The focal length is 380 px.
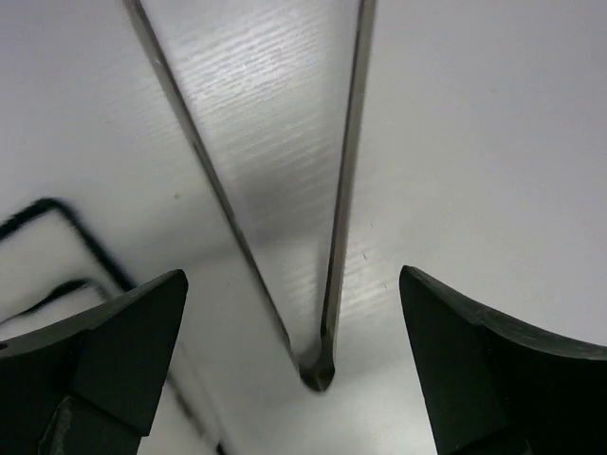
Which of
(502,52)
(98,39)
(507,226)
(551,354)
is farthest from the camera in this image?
(507,226)

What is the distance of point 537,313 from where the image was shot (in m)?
0.23

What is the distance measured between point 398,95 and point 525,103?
7.0 centimetres

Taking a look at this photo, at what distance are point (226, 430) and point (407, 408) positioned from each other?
10.7cm

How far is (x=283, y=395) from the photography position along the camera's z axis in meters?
0.21

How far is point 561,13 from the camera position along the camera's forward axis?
18.5 centimetres

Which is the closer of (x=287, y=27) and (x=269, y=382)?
(x=287, y=27)

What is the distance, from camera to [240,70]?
16.6cm

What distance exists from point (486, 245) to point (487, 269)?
0.049ft

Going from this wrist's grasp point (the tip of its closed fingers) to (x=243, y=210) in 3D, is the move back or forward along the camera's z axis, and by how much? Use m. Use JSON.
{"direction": "forward", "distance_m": 0.031}

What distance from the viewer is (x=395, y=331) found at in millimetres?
210

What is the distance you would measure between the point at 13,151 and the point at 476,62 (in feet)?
0.71

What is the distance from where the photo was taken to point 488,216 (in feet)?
0.67

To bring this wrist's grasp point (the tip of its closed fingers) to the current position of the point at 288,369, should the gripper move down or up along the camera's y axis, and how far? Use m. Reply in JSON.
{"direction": "down", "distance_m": 0.056}

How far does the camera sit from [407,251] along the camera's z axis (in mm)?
200

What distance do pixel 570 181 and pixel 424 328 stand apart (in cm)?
15.3

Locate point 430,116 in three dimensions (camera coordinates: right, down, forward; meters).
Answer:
(0.062, -0.057, 0.185)

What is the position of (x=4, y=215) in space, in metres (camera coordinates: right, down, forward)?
(-0.132, -0.006, 0.162)

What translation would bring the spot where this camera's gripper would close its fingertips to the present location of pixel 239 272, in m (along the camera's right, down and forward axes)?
(-0.028, 0.002, 0.038)

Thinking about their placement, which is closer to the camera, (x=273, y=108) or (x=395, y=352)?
(x=273, y=108)

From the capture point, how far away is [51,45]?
0.15 m

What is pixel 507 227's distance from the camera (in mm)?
208

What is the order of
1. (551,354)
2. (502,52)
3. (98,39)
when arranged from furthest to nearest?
(502,52)
(98,39)
(551,354)

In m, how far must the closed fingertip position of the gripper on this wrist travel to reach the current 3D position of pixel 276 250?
0.04

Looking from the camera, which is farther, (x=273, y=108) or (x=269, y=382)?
(x=269, y=382)

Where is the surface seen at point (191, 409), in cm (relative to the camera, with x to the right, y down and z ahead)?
(-5.9, 9.3, 19.2)

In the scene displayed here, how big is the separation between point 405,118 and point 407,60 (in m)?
0.03
